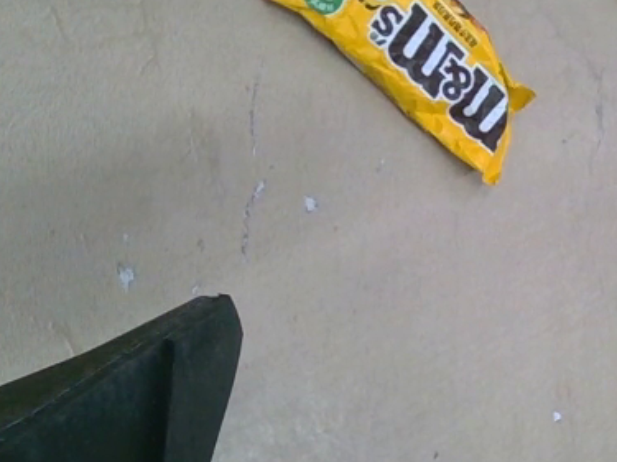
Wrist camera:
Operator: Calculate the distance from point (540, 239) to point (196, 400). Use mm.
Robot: About 242 mm.
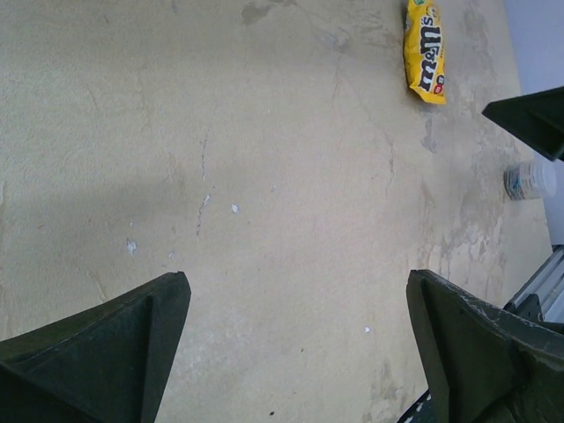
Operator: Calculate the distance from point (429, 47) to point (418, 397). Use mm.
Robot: About 370 mm.
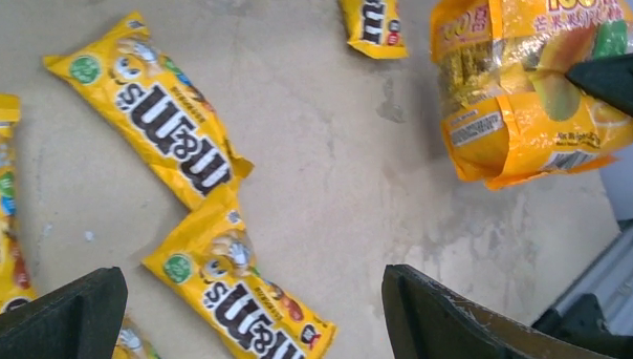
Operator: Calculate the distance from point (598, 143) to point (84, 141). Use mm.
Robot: About 348 mm.
